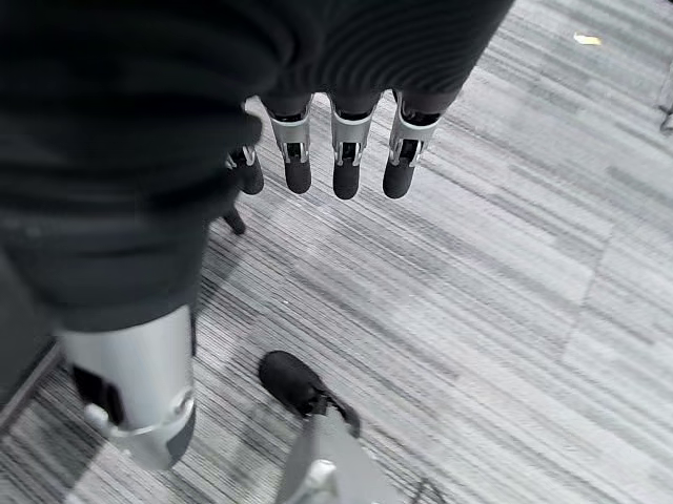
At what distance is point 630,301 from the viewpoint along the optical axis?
57.9cm

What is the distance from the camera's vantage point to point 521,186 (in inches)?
25.43

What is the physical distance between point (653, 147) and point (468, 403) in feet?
2.16

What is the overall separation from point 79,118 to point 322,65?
1.80 inches

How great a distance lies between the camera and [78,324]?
0.07m

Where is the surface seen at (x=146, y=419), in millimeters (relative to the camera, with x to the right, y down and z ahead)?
(-46, 39, 87)

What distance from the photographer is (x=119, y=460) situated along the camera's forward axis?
503mm

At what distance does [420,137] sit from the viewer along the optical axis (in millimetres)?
126

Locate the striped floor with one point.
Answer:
[505,295]

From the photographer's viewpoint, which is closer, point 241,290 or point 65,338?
point 65,338

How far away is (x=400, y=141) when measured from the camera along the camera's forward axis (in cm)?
13.2

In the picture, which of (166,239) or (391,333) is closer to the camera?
(166,239)

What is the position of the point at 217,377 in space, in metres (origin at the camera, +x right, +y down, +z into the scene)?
(-0.170, 0.178, 0.541)

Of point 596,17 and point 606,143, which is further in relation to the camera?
point 596,17

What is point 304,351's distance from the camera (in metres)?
0.55

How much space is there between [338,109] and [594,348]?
0.64 metres

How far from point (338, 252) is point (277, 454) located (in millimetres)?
341

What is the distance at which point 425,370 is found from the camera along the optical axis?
0.54 m
